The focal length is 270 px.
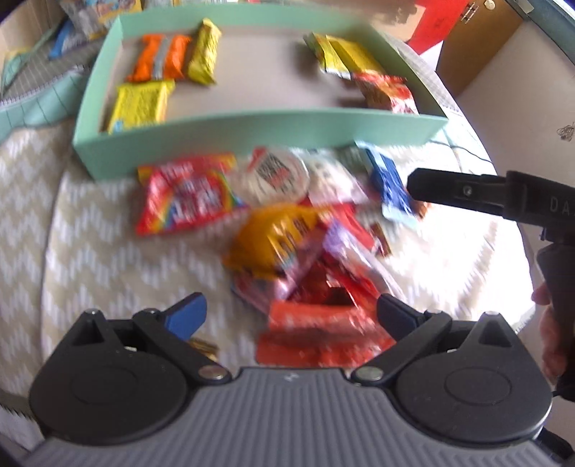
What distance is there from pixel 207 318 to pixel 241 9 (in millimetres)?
378

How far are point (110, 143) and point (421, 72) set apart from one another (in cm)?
51.3

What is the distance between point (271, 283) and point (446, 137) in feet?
1.140

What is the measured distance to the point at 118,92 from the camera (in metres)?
0.201

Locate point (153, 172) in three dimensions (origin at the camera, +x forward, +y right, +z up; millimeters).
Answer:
(178, -100, 43)

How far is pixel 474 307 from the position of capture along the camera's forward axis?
0.227 meters

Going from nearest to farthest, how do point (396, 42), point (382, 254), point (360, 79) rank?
point (382, 254)
point (360, 79)
point (396, 42)

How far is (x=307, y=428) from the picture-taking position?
0.140ft

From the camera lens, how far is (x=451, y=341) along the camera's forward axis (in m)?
0.081

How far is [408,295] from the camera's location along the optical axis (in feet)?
0.730

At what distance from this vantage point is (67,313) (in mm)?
146

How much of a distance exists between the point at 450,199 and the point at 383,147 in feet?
0.596

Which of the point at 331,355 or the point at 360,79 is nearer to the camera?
the point at 331,355

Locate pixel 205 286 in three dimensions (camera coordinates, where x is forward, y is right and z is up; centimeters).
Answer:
(18.6, -6.1, -4.1)

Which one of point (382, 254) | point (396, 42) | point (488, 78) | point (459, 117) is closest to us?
point (382, 254)

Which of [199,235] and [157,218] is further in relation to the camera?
[199,235]

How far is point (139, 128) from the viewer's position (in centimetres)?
15.5

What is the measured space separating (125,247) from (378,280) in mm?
194

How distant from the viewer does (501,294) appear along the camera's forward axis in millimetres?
251

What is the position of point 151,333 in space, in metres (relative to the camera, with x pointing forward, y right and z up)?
(0.076, -0.046, -0.034)

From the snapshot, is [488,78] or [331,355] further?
[488,78]

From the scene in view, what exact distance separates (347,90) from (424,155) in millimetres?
131

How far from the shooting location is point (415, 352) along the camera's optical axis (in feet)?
0.221
